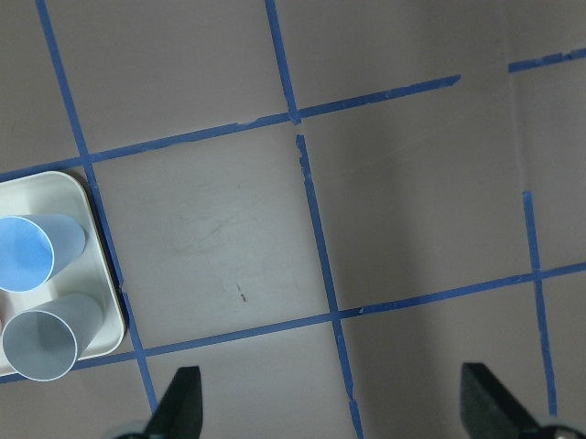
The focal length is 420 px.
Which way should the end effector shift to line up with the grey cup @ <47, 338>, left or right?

Left.

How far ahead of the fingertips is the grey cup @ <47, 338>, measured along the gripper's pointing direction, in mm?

300 mm.

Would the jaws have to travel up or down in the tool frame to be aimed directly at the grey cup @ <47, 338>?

Down.

